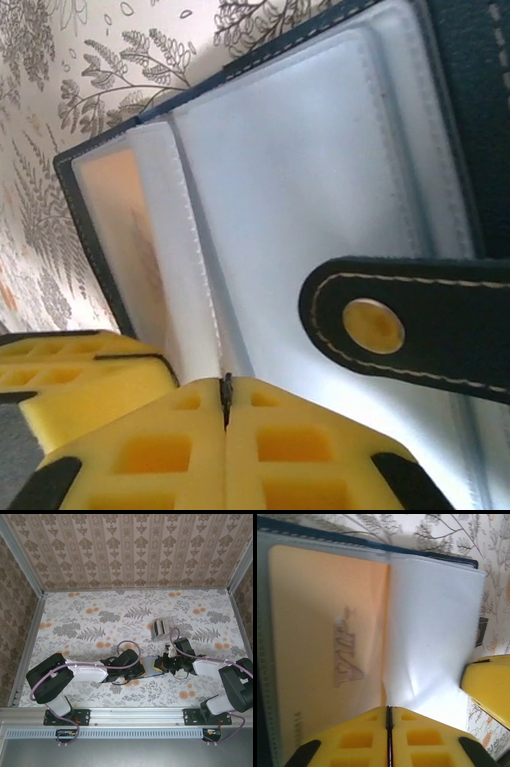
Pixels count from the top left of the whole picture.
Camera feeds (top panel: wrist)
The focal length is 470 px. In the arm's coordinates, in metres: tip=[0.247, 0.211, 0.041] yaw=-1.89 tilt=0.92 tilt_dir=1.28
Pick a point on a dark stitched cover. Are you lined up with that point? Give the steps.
Dark stitched cover: pixel (496, 93)
Spot straight below the gripper: (304, 351)
Error right in the image ≈ 0.026 m
Error up in the image ≈ 0.061 m
Image right, in the arm's axes = (cos(yaw), sin(yaw)) = (cos(-1.89), sin(-1.89)) = (-0.314, -0.949)
Image up, in the arm's axes = (-sin(yaw), cos(yaw)) = (0.949, -0.314)
Move = error right × image right + error up × image up = 0.026 × (-0.314, -0.949) + 0.061 × (0.949, -0.314) = (0.050, -0.044) m
New position = tip + move = (0.247, 0.211) + (0.050, -0.044) = (0.297, 0.167) m
Distance to move = √(0.050² + (-0.044)²) = 0.067 m
Lined up (within 0.02 m)? 0.067 ≥ 0.02, so no
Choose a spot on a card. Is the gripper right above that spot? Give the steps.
Card: pixel (115, 201)
Spot straight below the gripper: (304, 351)
Error right in the image ≈ -0.081 m
Error up in the image ≈ 0.012 m
Image right, in the arm's axes = (cos(yaw), sin(yaw)) = (cos(-1.89), sin(-1.89)) = (-0.314, -0.949)
Image up, in the arm's axes = (-sin(yaw), cos(yaw)) = (0.949, -0.314)
Move = error right × image right + error up × image up = -0.081 × (-0.314, -0.949) + 0.012 × (0.949, -0.314) = (0.037, 0.073) m
New position = tip + move = (0.247, 0.211) + (0.037, 0.073) = (0.284, 0.284) m
Distance to move = √(0.037² + 0.073²) = 0.082 m
Lined up (within 0.02 m)? 0.082 ≥ 0.02, so no
